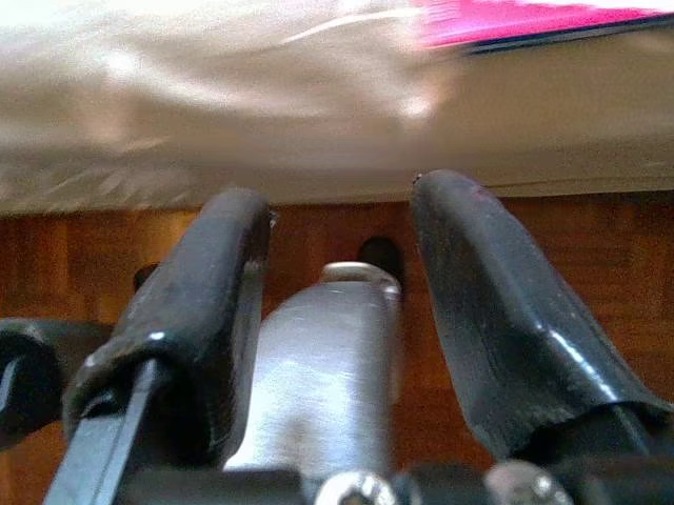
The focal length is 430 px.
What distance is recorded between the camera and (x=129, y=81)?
0.244 m

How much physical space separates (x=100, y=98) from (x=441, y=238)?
25.3 centimetres

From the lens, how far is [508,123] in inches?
9.31

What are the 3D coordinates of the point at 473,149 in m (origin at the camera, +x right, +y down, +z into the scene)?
(0.088, -0.062, 0.262)

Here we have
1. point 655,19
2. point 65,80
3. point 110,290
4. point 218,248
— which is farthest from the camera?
point 110,290

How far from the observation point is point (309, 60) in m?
0.228

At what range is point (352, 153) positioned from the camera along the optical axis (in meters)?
0.277

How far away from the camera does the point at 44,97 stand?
257 millimetres

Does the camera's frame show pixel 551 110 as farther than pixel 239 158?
No

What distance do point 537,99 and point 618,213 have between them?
525mm

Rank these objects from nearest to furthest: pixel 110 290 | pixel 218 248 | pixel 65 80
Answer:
pixel 218 248 → pixel 65 80 → pixel 110 290

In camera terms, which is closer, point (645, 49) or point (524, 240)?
point (524, 240)

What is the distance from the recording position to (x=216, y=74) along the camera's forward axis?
0.776ft

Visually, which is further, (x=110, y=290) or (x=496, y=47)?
(x=110, y=290)

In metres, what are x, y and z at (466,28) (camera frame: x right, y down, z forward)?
(0.067, -0.110, 0.209)

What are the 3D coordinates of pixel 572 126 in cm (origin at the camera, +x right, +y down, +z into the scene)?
(13.4, -6.9, 23.3)

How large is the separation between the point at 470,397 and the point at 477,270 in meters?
0.023

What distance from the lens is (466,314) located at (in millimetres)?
71

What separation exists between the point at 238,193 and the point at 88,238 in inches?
29.61

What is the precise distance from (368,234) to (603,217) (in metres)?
0.363

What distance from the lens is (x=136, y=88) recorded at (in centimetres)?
24.6

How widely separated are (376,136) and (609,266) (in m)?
0.563

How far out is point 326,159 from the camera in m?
0.285
